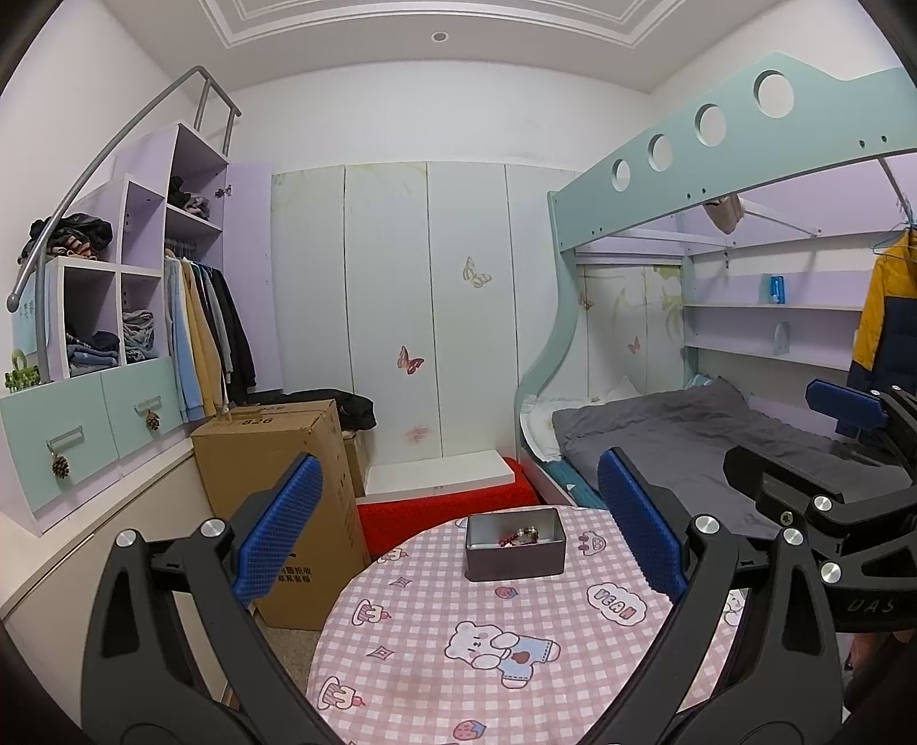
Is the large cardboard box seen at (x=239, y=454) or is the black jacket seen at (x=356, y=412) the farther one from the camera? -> the black jacket
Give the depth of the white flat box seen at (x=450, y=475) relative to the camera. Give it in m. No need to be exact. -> ~1.48 m
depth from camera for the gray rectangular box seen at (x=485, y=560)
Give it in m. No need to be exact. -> ~0.43 m
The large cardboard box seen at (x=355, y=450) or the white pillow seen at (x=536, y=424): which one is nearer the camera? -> the large cardboard box
